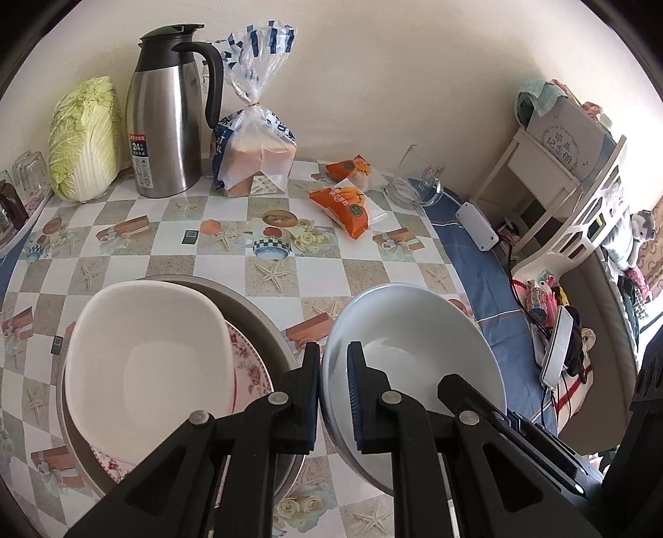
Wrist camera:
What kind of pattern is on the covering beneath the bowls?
Checked, with starfish and shells
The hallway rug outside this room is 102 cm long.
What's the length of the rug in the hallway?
102 cm
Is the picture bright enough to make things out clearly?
Yes, it's well lit
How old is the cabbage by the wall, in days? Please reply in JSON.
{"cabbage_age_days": null, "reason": "can't be told from a photo"}
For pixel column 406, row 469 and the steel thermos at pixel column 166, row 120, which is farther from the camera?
The steel thermos at pixel column 166, row 120
